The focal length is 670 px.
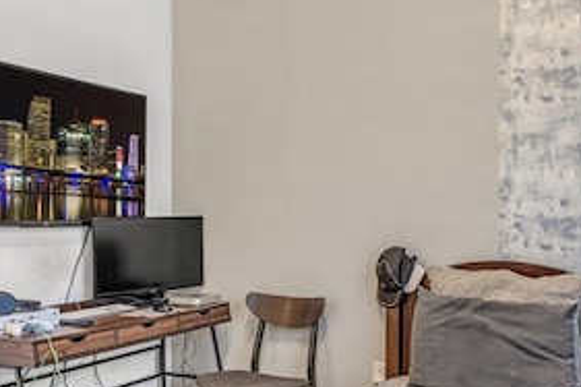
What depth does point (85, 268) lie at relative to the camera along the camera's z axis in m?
3.51

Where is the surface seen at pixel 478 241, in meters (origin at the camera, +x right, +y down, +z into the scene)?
(0.85, 0.21, 2.94)

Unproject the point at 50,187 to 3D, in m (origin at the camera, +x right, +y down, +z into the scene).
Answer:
(-1.08, -0.02, 3.26)

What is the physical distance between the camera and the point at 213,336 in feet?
12.2

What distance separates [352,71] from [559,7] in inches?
40.0

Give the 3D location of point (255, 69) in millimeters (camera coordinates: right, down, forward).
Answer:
(-171, -656, 3675)

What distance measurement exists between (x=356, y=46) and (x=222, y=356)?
72.1 inches

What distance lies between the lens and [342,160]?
11.0 ft

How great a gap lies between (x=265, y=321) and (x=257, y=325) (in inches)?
8.3

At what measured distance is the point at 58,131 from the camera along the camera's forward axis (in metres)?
3.29

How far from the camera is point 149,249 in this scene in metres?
3.51

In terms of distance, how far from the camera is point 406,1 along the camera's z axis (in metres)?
3.19

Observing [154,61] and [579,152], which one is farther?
[154,61]

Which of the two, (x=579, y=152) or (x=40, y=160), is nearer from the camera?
(x=579, y=152)

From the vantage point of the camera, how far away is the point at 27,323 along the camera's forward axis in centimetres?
277

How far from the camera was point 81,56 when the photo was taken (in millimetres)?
3526

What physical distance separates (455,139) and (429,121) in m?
0.16

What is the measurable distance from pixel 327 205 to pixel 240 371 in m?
0.95

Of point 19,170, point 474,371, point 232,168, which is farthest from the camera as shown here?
point 232,168

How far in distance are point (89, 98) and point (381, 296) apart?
5.58ft

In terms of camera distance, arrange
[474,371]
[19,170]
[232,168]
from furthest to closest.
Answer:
[232,168]
[19,170]
[474,371]

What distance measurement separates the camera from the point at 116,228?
3356 millimetres

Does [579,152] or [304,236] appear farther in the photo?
[304,236]
